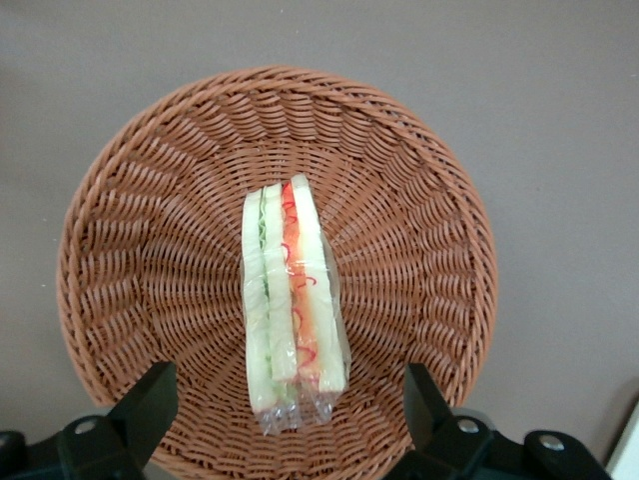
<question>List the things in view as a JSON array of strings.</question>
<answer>["round woven basket", "wrapped sandwich", "black gripper jaws", "grey surface", "pale object at the right edge"]</answer>
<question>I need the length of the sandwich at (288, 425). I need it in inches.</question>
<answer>5.8 inches</answer>
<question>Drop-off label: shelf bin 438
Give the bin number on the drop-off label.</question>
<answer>Bin 438</answer>
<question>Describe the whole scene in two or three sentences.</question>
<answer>A round, reddish-brown woven basket sits on a plain grey surface, seen from above. Inside it lies a white-bread sandwich in clear wrapping, with green and orange-red fillings. Two black gripper jaws reach in from the bottom of the photo, and part of a pale object shows at the lower right edge.</answer>
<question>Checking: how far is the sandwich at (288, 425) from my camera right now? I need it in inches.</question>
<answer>7.9 inches</answer>
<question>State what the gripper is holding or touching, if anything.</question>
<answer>The gripper isn't holding anything; its two jaws are apart with nothing gripped between them.</answer>
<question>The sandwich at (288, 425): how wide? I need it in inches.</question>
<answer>2.1 inches</answer>
